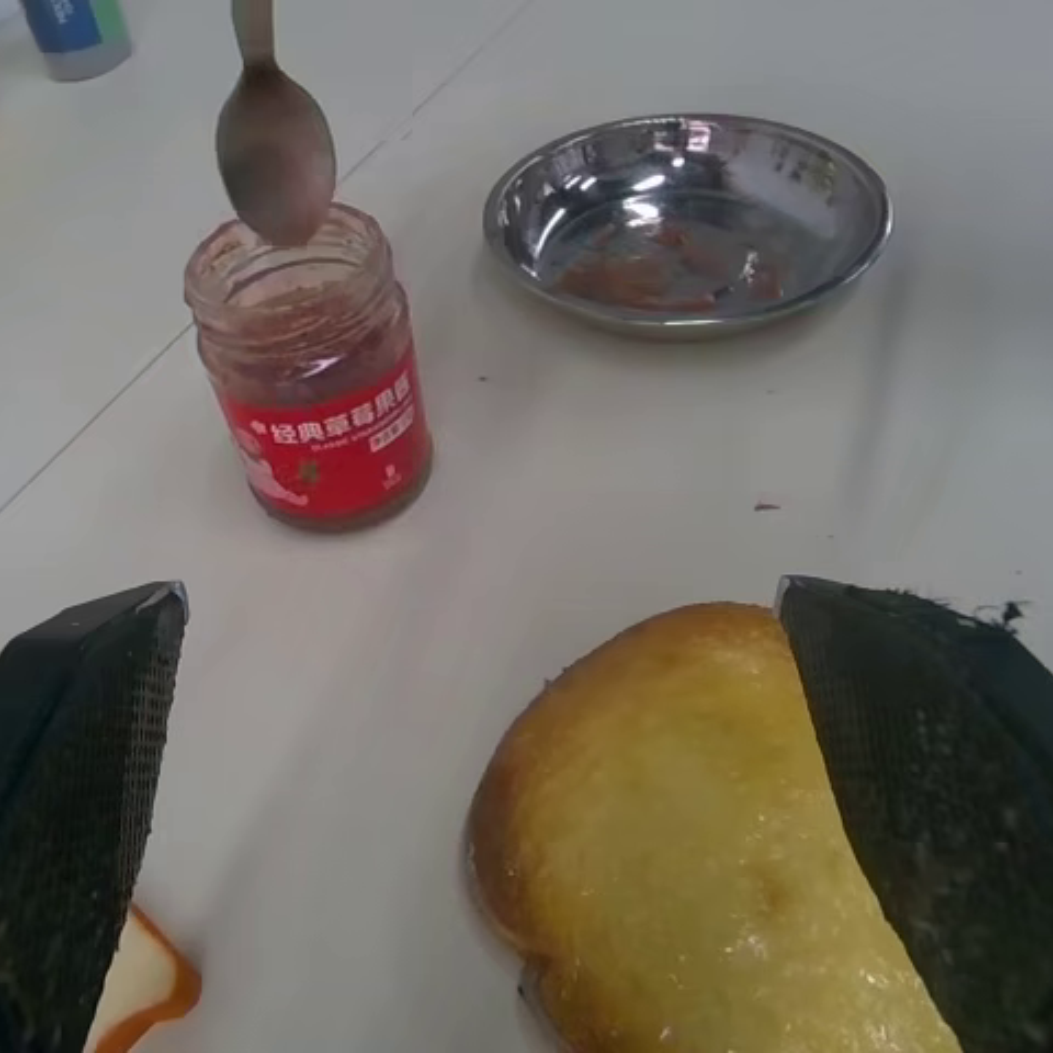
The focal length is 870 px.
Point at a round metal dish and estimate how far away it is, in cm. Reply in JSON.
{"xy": [687, 224], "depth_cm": 33.2}
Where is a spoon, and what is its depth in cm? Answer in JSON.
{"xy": [273, 130], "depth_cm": 19.3}
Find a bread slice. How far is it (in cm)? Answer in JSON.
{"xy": [672, 882], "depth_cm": 16.2}
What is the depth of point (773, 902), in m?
0.16
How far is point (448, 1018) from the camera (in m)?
0.17
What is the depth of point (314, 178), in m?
0.20
